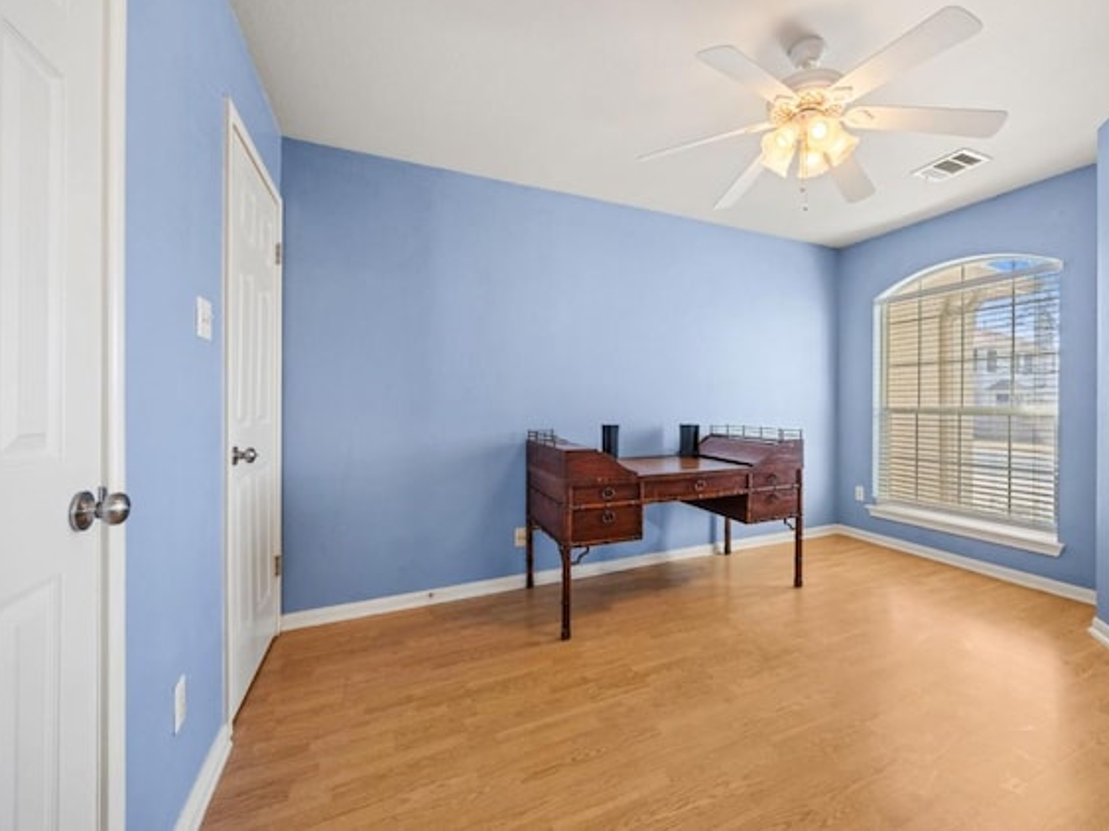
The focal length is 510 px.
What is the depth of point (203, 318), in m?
1.48
